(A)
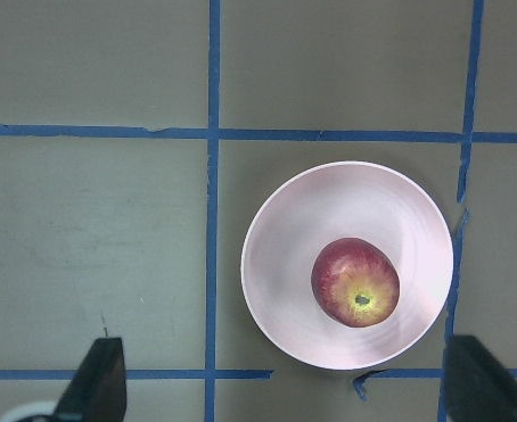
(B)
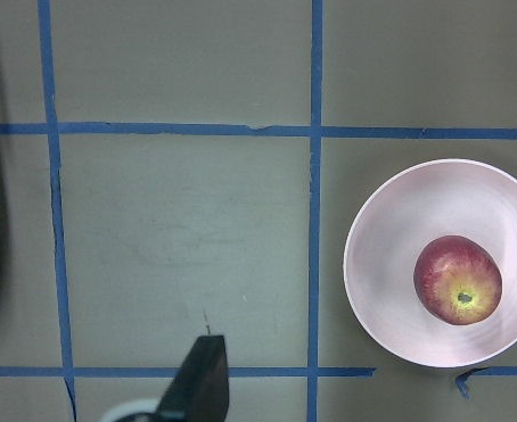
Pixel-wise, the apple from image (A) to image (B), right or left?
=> right
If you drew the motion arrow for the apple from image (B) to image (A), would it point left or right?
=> left
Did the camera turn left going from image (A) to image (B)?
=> yes
